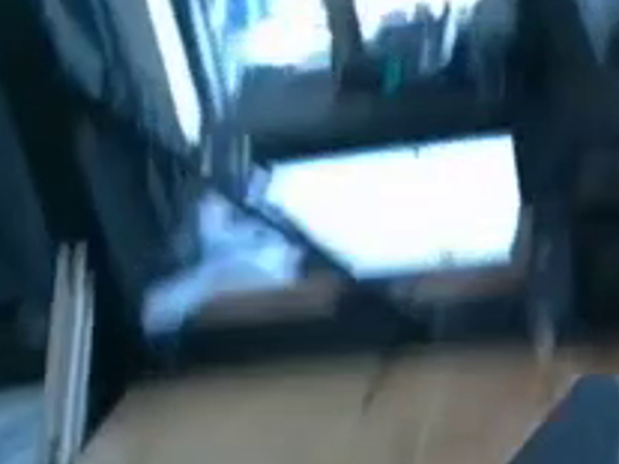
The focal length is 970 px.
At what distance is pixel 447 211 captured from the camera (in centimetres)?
90.3

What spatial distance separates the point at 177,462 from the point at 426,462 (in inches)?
6.38

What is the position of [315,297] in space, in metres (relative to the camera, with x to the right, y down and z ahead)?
(0.009, 0.052, 0.796)

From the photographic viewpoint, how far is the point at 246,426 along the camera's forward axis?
2.184 ft

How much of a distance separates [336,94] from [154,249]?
0.561 metres

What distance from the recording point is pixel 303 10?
3442mm

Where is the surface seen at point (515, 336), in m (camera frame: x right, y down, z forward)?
(0.151, 0.077, 0.700)

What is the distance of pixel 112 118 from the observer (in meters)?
0.689

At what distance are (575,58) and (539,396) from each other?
0.222 meters

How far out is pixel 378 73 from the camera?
128.4 cm

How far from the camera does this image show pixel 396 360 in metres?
0.703

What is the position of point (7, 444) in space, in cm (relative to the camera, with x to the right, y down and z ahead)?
(-19.6, 14.4, 71.7)

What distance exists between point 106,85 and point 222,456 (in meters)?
0.253

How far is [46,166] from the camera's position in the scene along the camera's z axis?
698 mm

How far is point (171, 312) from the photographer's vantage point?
0.789 meters

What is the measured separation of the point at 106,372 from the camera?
75.5cm
